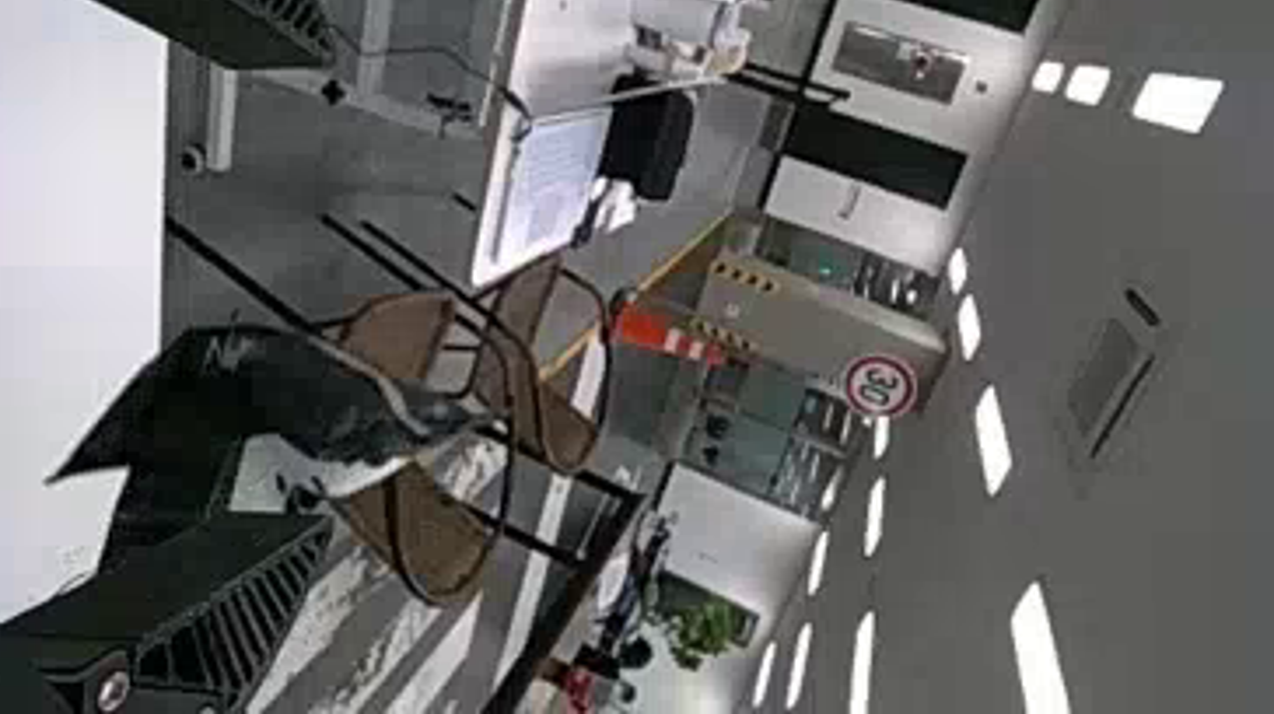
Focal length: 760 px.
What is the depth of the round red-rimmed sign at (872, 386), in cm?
462.5
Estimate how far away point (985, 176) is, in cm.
881.2
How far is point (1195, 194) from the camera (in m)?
3.685
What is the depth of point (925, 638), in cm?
501.3
